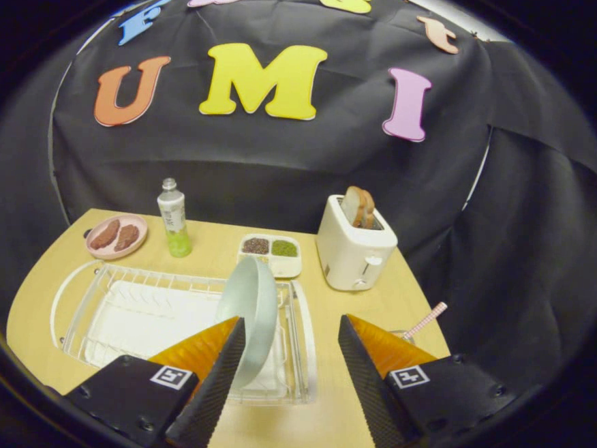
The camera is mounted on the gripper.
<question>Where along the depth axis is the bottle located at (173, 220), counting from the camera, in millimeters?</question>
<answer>434</answer>
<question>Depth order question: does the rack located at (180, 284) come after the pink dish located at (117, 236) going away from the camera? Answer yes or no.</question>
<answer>no</answer>
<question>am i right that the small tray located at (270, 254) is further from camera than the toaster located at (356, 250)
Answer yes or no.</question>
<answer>yes</answer>
